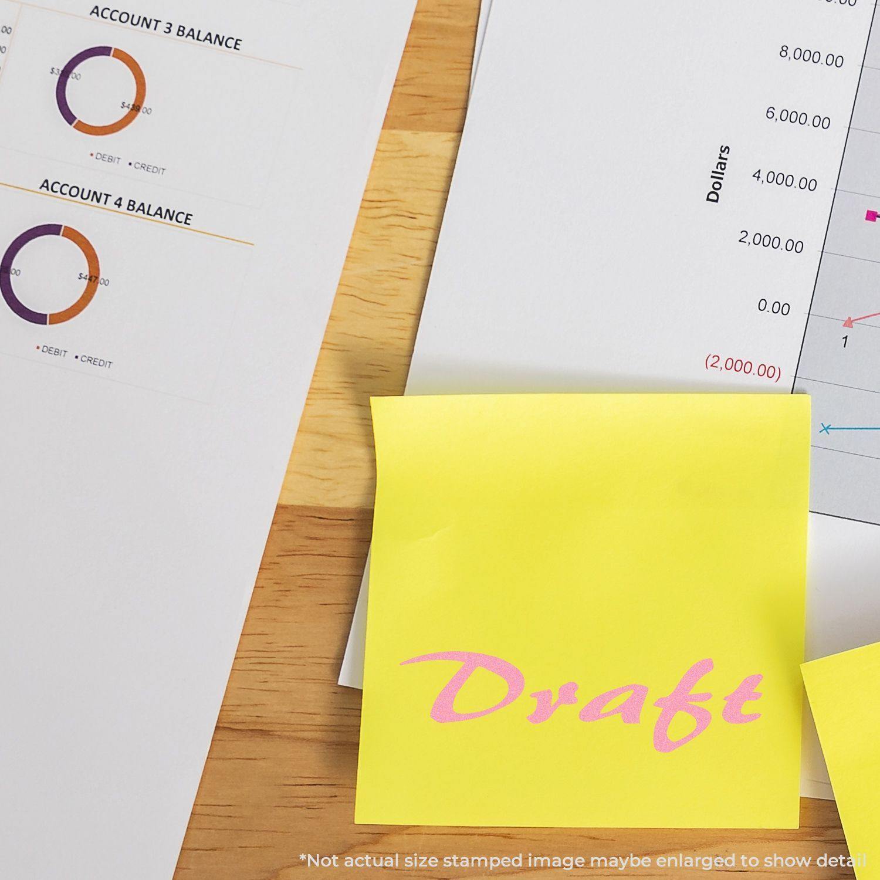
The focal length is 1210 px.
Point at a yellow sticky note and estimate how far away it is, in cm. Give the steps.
Location: (584, 612)
Opposite edges: (359, 767), (806, 461)
Size in pixels = sqrt((806 - 359)**2 + (767 - 461)**2) = 542 px
Actual size ~ 9.4 cm
Distance = focal length * actual size / size in pixels = 1210 * 9.4 / 542 = 21.0 cm
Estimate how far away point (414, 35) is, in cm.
21.6
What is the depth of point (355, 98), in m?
0.216
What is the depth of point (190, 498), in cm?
21.3
